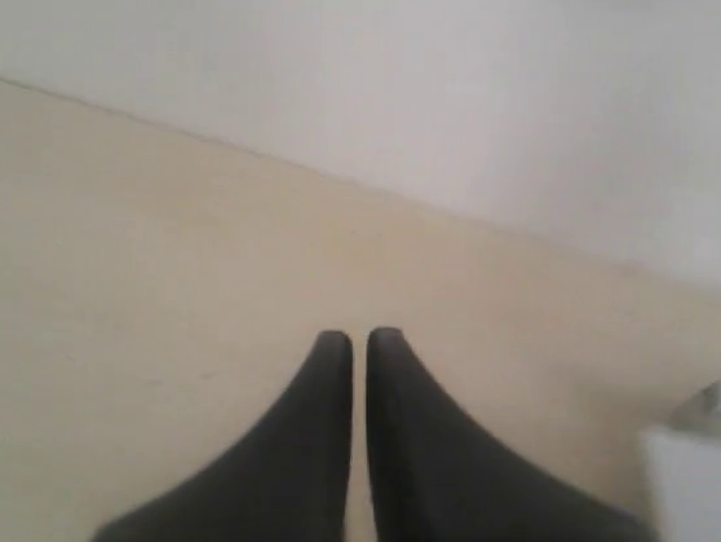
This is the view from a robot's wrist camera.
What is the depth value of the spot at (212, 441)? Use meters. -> It's about 0.404 meters away.
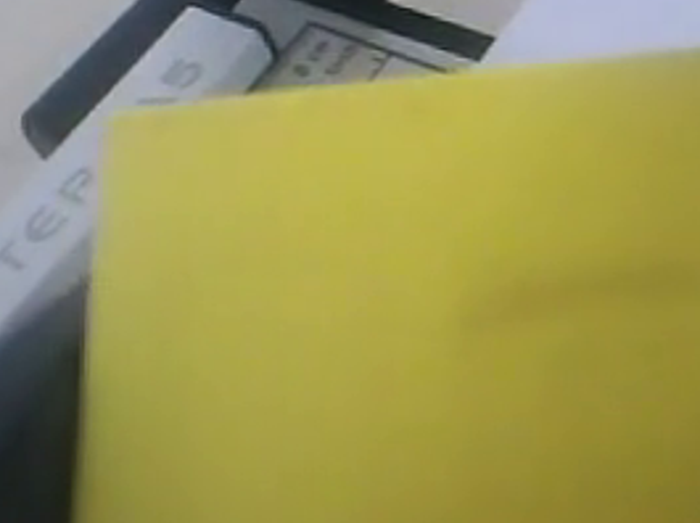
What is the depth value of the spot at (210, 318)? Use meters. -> It's about 0.101 meters away.
